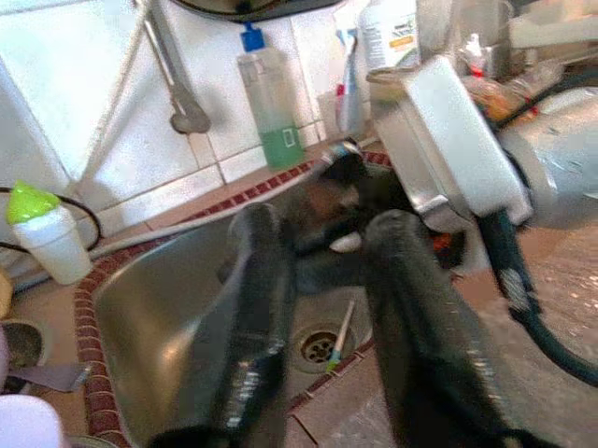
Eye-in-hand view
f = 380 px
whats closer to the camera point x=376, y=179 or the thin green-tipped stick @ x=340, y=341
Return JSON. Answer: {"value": "point x=376, y=179"}
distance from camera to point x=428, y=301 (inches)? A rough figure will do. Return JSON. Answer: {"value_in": 3}
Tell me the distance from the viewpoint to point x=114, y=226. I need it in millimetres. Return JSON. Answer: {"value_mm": 510}
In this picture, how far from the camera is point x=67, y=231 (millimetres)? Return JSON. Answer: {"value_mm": 394}
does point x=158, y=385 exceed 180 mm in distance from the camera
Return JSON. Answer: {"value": true}
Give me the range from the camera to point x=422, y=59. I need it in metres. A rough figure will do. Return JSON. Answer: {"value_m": 0.65}
